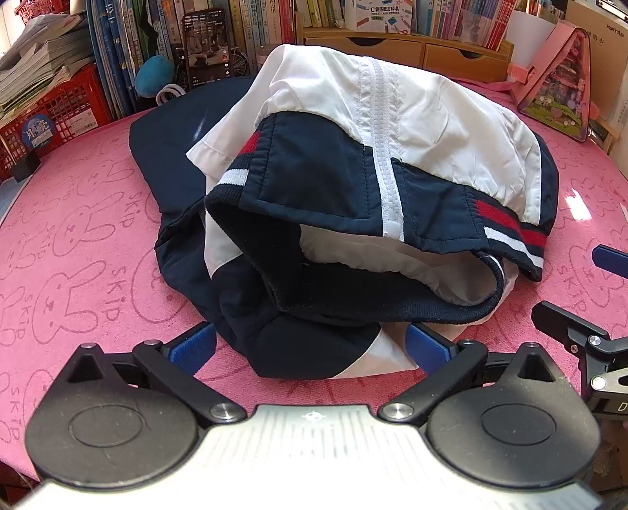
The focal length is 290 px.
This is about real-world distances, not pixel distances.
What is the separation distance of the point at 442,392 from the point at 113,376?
0.091 metres

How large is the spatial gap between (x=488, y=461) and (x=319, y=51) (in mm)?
192

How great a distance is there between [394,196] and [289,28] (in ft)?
1.475

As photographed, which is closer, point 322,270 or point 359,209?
point 359,209

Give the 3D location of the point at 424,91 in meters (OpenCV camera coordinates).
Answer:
(0.076, -0.111, 0.169)

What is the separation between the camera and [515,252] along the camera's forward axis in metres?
0.169

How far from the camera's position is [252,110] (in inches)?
5.93

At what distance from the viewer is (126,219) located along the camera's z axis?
0.257 meters

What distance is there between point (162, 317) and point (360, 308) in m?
0.144

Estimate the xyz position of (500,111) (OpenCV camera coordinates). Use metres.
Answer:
(0.169, -0.129, 0.202)

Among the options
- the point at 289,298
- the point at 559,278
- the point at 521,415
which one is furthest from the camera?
the point at 559,278

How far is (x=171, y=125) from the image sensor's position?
0.957 ft

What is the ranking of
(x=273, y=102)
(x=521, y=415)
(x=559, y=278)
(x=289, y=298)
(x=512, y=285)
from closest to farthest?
(x=521, y=415) → (x=273, y=102) → (x=289, y=298) → (x=512, y=285) → (x=559, y=278)

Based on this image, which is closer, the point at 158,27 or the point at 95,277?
the point at 95,277

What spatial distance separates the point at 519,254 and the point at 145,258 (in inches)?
11.73

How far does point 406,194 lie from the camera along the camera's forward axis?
14.9 cm

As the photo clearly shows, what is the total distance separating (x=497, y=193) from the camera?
183mm

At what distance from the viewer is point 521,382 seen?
0.060 meters

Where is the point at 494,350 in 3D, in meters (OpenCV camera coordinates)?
(0.132, 0.070, 0.175)

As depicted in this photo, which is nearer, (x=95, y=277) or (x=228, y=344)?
(x=228, y=344)

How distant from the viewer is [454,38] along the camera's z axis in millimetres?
445

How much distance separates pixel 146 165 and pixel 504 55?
2.452 feet

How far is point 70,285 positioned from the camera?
0.685 ft
